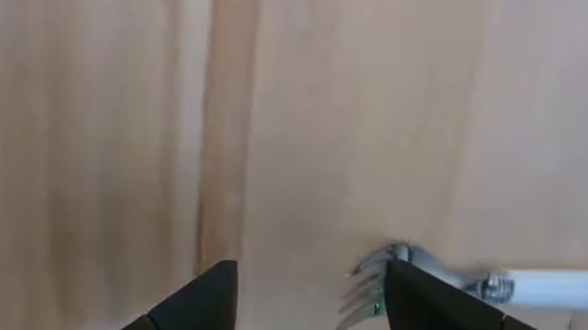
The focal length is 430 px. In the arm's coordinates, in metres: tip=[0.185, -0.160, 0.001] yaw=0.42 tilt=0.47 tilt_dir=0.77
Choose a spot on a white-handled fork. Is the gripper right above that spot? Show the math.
White-handled fork: at (488, 286)
Where the gripper would land: (297, 267)
Error right in the picture ~ 0.076 m
Error up in the picture ~ -0.019 m
Picture right, in the arm's axes = (cos(yaw), sin(yaw)) = (cos(0.42), sin(0.42)) = (0.913, 0.408)
Picture up, in the arm's axes = (-sin(yaw), cos(yaw)) = (-0.408, 0.913)
Move = error right * picture right + error up * picture up = 0.076 * (0.913, 0.408) + (-0.019) * (-0.408, 0.913) = (0.077, 0.014) m
Goal = tip + move = (0.185, -0.160) + (0.077, 0.014) = (0.262, -0.146) m
Distance to move = sqrt(0.077**2 + 0.014**2) = 0.078 m
Lined up (within 0.02 m)? 0.078 >= 0.02, so no
